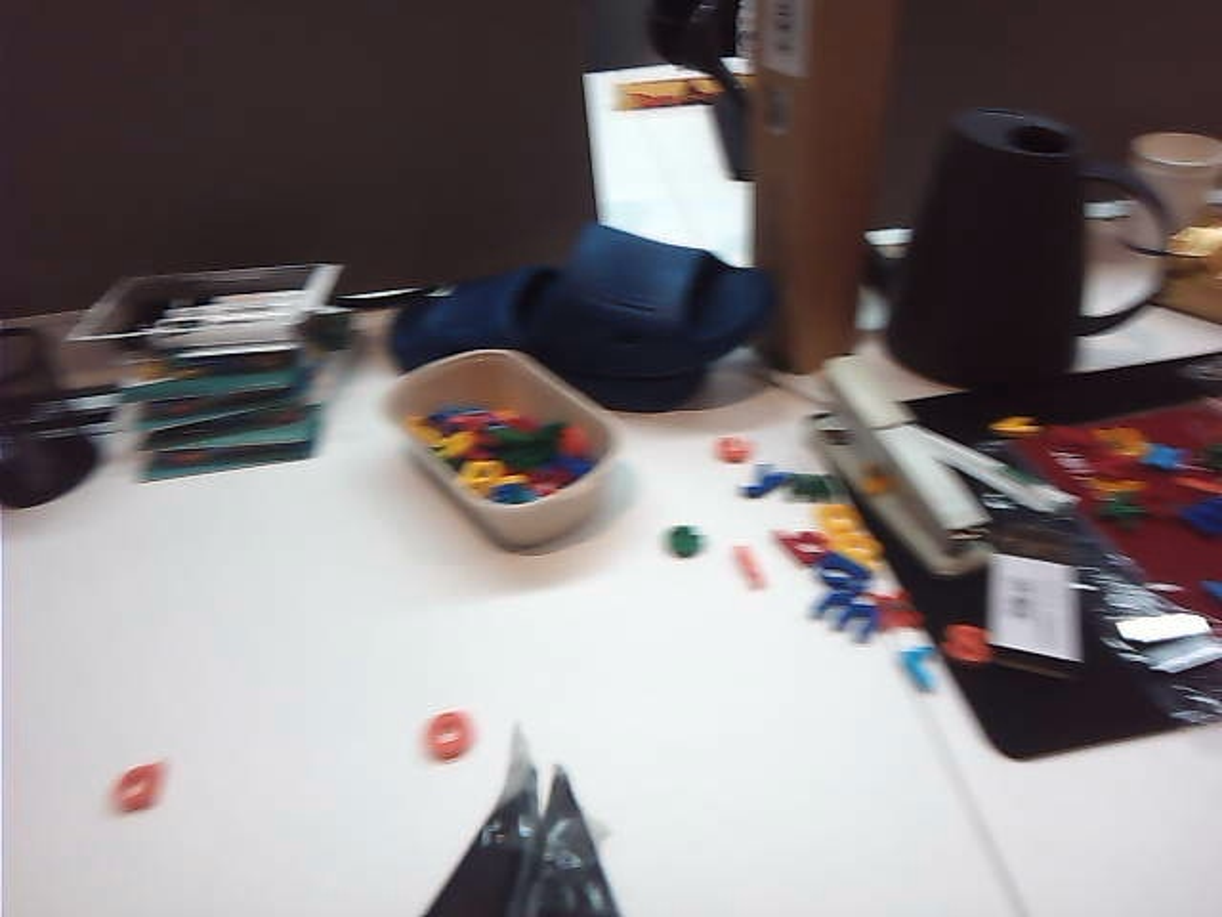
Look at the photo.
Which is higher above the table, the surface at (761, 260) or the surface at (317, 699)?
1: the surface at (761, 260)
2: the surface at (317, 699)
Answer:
1: the surface at (761, 260)
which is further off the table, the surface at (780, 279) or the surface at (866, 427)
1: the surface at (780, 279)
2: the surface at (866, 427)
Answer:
1: the surface at (780, 279)
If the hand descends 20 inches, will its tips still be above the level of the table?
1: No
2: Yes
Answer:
1: No
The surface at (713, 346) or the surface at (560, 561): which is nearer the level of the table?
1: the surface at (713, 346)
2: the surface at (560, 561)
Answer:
2: the surface at (560, 561)
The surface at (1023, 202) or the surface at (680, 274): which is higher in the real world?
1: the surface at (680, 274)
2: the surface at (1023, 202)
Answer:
2: the surface at (1023, 202)
